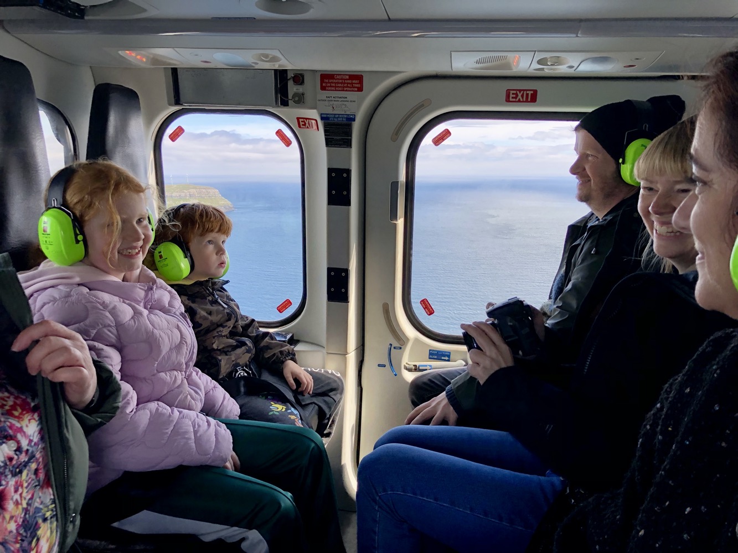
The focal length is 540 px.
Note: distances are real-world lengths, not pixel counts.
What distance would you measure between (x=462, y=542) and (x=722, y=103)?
4.16 ft

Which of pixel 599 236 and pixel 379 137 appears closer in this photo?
pixel 599 236

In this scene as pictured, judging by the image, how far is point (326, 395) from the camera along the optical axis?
2.76 meters

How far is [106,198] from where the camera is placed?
1.71 m

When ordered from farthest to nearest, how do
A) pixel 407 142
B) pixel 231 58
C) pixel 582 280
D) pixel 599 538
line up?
1. pixel 407 142
2. pixel 231 58
3. pixel 582 280
4. pixel 599 538

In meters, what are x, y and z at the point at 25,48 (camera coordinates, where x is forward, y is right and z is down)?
(2.30, -1.47, -0.98)

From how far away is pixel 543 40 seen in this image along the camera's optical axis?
2.03 m

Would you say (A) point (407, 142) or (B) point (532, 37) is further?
(A) point (407, 142)

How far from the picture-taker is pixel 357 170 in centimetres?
300

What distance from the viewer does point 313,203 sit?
10.3 ft

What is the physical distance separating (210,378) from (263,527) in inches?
26.8

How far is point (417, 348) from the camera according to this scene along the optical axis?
331cm

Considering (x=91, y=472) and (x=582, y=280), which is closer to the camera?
(x=91, y=472)

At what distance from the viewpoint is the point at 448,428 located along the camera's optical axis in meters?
1.96

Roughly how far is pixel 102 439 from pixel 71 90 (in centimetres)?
192

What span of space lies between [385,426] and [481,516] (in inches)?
74.9

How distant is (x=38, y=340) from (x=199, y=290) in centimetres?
119

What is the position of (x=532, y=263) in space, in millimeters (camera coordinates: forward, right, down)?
(3205, 977, -78)

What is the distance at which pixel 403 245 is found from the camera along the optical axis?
3211mm

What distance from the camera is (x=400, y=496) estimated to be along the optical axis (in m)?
1.60

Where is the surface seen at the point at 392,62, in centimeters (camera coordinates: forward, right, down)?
(244, 11, -97)

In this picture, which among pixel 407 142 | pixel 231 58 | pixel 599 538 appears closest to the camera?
pixel 599 538

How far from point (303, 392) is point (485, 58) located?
1.77m
